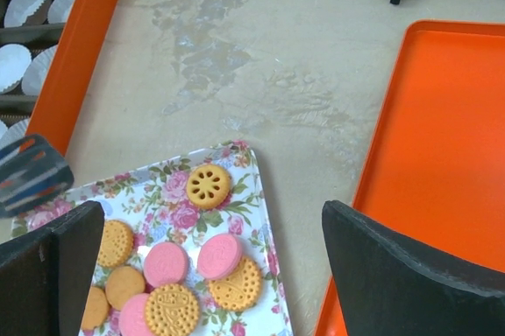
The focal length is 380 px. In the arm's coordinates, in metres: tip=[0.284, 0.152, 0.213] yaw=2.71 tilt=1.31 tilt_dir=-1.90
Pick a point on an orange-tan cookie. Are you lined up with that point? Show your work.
Orange-tan cookie: at (235, 290)
Spot straight below the gripper: (303, 271)
Gap right in the image ~ -0.056 m
Gap up in the image ~ -0.015 m
Image right, in the arm's axes = (cos(yaw), sin(yaw)) = (cos(2.71), sin(2.71)) = (-0.908, 0.418)
Image up, in the arm's axes = (-sin(yaw), cos(yaw)) = (-0.418, -0.908)
Move = gap right * image right + gap up * image up = -0.056 * (-0.908, 0.418) + (-0.015) * (-0.418, -0.908) = (0.057, -0.010) m
Target = tip + move = (0.284, 0.152) + (0.057, -0.010) = (0.341, 0.142) m
Length of the move = sqrt(0.057**2 + (-0.010)**2) = 0.058 m
Lined up (within 0.02 m)? 0.058 >= 0.02, so no
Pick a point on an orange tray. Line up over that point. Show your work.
Orange tray: at (475, 150)
Spot straight below the gripper: (303, 271)
Gap right in the image ~ 0.146 m
Gap up in the image ~ 0.086 m
Image right, in the arm's axes = (cos(yaw), sin(yaw)) = (cos(2.71), sin(2.71)) = (-0.908, 0.418)
Image up, in the arm's axes = (-sin(yaw), cos(yaw)) = (-0.418, -0.908)
Move = gap right * image right + gap up * image up = 0.146 * (-0.908, 0.418) + 0.086 * (-0.418, -0.908) = (-0.169, -0.017) m
Target = tip + move = (0.284, 0.152) + (-0.169, -0.017) = (0.115, 0.135) m
Length of the move = sqrt((-0.169)**2 + (-0.017)**2) = 0.170 m
Lined up before the move (within 0.02 m)? 0.170 >= 0.02, so no
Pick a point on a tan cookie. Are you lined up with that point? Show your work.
Tan cookie: at (174, 311)
Spot straight below the gripper: (303, 271)
Gap right in the image ~ -0.107 m
Gap up in the image ~ -0.031 m
Image right, in the arm's axes = (cos(yaw), sin(yaw)) = (cos(2.71), sin(2.71)) = (-0.908, 0.418)
Image up, in the arm's axes = (-sin(yaw), cos(yaw)) = (-0.418, -0.908)
Move = gap right * image right + gap up * image up = -0.107 * (-0.908, 0.418) + (-0.031) * (-0.418, -0.908) = (0.110, -0.017) m
Target = tip + move = (0.284, 0.152) + (0.110, -0.017) = (0.394, 0.135) m
Length of the move = sqrt(0.110**2 + (-0.017)**2) = 0.111 m
Lined up (within 0.02 m)? 0.111 >= 0.02, so no
